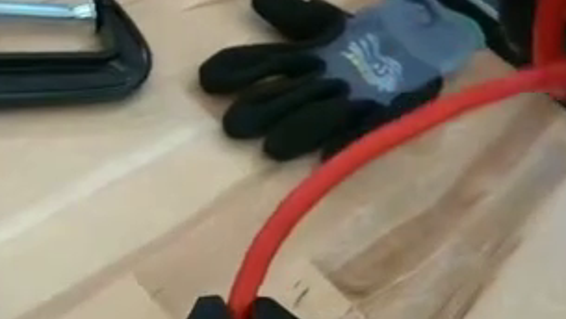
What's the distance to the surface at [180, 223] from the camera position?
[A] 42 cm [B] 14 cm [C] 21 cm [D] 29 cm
[D]
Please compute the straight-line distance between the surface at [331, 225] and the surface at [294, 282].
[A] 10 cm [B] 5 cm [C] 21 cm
[B]
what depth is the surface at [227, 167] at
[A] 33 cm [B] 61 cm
[A]
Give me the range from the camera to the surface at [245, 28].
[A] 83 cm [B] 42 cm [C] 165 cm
[B]
